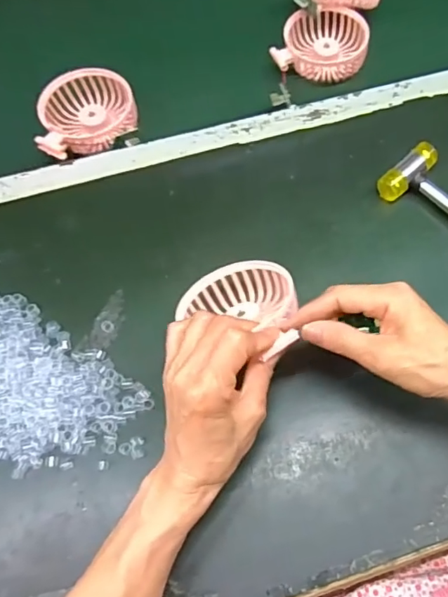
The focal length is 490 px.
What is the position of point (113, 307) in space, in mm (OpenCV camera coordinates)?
(-87, 11, 451)

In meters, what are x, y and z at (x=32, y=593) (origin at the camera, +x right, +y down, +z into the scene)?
(-0.131, 0.213, 0.366)

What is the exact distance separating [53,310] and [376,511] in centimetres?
31.5

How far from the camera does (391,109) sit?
0.49 metres

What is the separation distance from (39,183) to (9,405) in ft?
0.73

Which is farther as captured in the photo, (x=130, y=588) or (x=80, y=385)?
(x=80, y=385)

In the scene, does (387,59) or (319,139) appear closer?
(319,139)

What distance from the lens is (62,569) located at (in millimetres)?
363

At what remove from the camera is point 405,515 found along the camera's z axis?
33.6 cm

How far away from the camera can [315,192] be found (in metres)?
0.47

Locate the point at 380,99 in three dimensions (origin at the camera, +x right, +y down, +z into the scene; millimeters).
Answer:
(169, -206, 513)

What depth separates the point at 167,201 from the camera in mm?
486

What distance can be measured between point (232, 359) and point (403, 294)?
118mm

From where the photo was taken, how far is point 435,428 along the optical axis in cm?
36.2

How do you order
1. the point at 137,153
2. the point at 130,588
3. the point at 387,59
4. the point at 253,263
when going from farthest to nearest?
the point at 387,59 → the point at 137,153 → the point at 253,263 → the point at 130,588

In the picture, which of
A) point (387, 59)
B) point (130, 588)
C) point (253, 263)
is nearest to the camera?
point (130, 588)

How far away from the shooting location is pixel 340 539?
340 millimetres

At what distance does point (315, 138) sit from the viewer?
49.2 cm

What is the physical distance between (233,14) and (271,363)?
65.0 cm

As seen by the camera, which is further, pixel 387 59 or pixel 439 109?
pixel 387 59

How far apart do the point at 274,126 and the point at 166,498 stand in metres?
0.37

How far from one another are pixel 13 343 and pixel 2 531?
0.472ft

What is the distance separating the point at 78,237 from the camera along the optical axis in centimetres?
48.1
